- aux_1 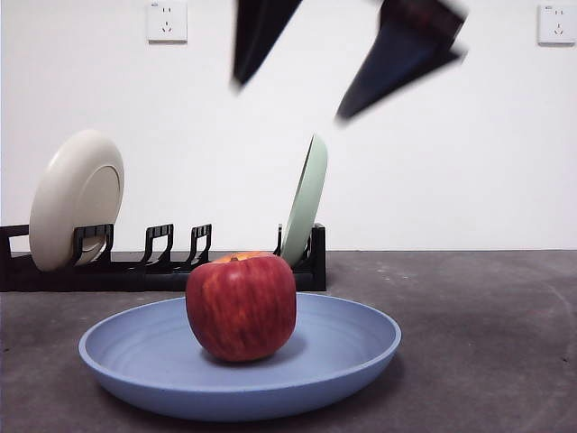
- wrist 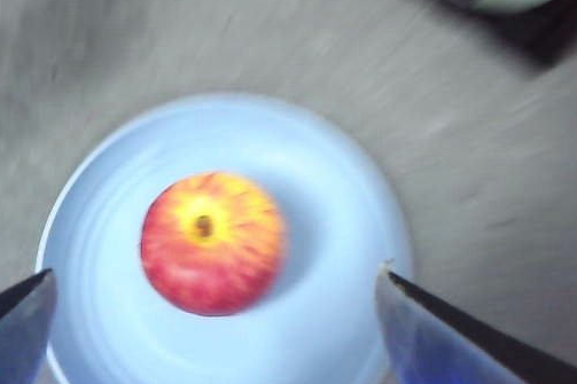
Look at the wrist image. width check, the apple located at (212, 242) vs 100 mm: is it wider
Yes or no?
no
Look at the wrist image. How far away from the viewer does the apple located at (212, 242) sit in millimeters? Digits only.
239
